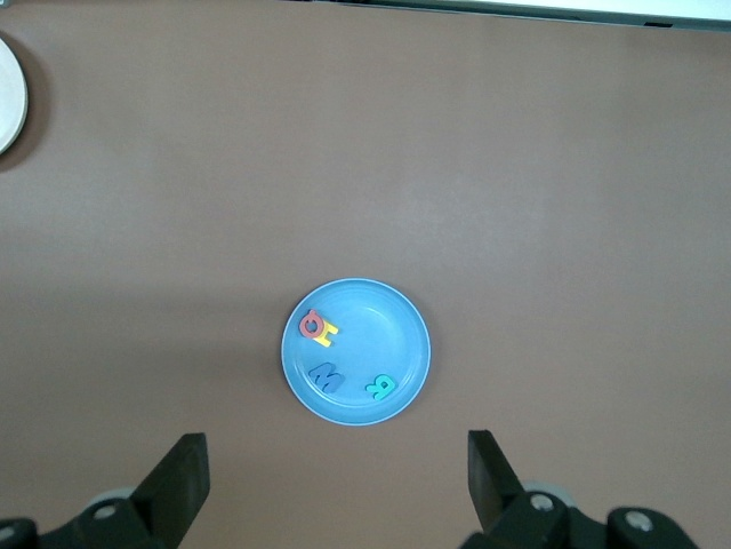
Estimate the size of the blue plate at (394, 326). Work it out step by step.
Actual size ≈ 19.9 cm
Edges: (303, 404), (408, 299)
Size in pixels = √((408 − 303)² + (404 − 299)²) = 148 px
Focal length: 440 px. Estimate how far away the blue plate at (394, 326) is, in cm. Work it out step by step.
Distance = focal length × actual size / size in pixels = 440 × 19.9 / 148 = 59.2 cm
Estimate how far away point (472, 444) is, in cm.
14.3
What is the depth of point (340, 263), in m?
0.605
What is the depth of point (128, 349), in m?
0.612
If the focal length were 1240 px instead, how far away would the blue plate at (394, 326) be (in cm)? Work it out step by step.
Distance = focal length × actual size / size in pixels = 1240 × 19.9 / 148 = 166.7 cm
